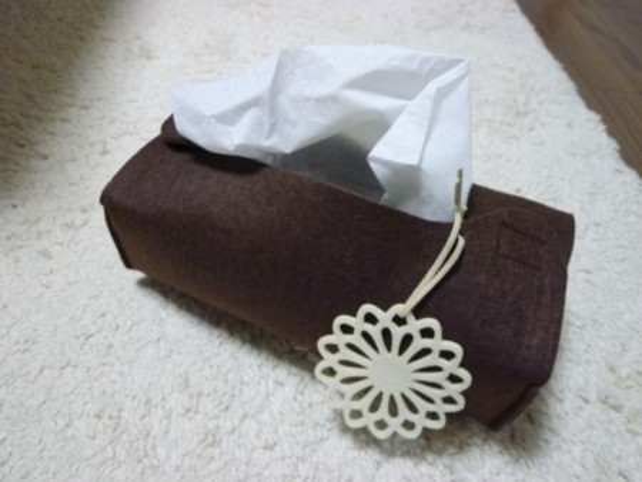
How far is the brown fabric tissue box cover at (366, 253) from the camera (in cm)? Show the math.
Endpoints: (118, 170), (556, 356)
Physical size ≈ 30.3 cm
Apparent size = √((556 − 118)² + (356 − 170)²) = 476 px
Focal length ≈ 460 px
Depth = focal length × physical size ÷ apparent size = 460 × 30.3 ÷ 476 = 29.3 cm
